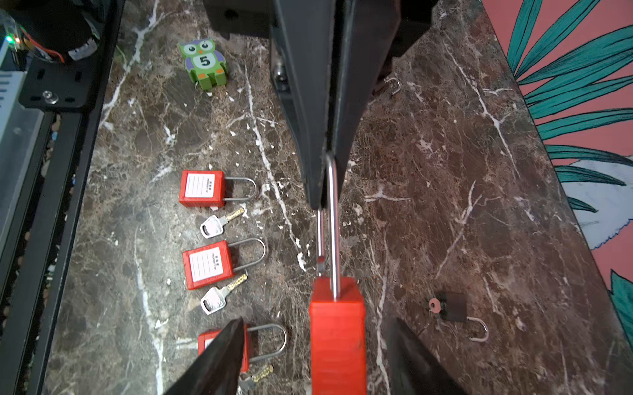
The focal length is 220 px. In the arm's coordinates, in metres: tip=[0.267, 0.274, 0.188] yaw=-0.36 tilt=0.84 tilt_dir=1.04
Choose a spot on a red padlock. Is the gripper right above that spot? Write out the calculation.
Red padlock: pixel (337, 328)
Spot straight below the gripper: (311, 330)
Offset right in the image: about 0.007 m
Offset up in the image: about 0.002 m
Image right, in the arm's axes = (cos(yaw), sin(yaw)) = (cos(-0.36), sin(-0.36)) = (0.936, -0.352)
Image up, in the arm's axes = (-sin(yaw), cos(yaw)) = (0.352, 0.936)
Move = offset right * image right + offset up * image up = 0.007 * (0.936, -0.352) + 0.002 * (0.352, 0.936) = (0.007, -0.001) m
Goal = tip + move = (0.267, 0.274) + (0.007, -0.001) = (0.274, 0.273) m
Distance to move = sqrt(0.007^2 + (-0.001)^2) = 0.007 m
Lined up (within 0.02 m)? 0.007 < 0.02, so yes
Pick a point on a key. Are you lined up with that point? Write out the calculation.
Key: pixel (220, 222)
Spot straight below the gripper: (311, 330)
Offset right in the image: about -0.081 m
Offset up in the image: about 0.088 m
Image right, in the arm's axes = (cos(yaw), sin(yaw)) = (cos(-0.36), sin(-0.36)) = (0.936, -0.352)
Image up, in the arm's axes = (-sin(yaw), cos(yaw)) = (0.352, 0.936)
Move = offset right * image right + offset up * image up = -0.081 * (0.936, -0.352) + 0.088 * (0.352, 0.936) = (-0.045, 0.111) m
Goal = tip + move = (0.267, 0.274) + (-0.045, 0.111) = (0.222, 0.385) m
Distance to move = sqrt((-0.045)^2 + 0.111^2) = 0.120 m
Lined up (within 0.02 m)? 0.120 >= 0.02, so no
